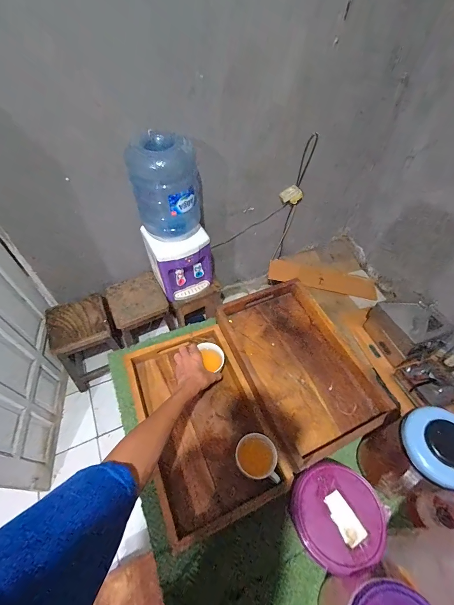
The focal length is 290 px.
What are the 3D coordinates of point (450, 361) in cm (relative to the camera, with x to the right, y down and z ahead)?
(124.6, 32.7, 159.1)

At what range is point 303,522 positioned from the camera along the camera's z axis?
1.569 feet

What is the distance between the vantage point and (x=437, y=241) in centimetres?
160.8

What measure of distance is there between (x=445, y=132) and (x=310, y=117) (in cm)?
71.7

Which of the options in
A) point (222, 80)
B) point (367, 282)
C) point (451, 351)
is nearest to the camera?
point (222, 80)

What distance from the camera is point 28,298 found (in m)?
1.427

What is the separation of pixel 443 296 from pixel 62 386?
2.207 metres

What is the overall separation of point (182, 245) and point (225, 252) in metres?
0.592

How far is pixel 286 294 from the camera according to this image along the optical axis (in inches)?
31.25

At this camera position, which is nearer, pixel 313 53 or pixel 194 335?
pixel 194 335

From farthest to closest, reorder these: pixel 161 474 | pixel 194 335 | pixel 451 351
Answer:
pixel 451 351 → pixel 194 335 → pixel 161 474

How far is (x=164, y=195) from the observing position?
44.33 inches

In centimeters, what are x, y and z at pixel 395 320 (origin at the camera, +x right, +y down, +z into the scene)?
(99.3, 10.4, 168.1)

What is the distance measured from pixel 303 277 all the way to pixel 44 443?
1.791 meters

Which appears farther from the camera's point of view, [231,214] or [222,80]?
[231,214]

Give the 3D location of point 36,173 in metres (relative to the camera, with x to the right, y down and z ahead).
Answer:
(-0.909, -0.613, 1.358)

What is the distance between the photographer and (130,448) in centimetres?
37.9

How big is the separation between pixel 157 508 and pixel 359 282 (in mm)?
1902

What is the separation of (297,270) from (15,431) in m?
1.803

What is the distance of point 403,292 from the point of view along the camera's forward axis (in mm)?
1805

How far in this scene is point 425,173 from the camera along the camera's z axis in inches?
63.63

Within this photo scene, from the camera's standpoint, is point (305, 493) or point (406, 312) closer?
point (305, 493)

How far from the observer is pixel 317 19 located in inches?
43.25
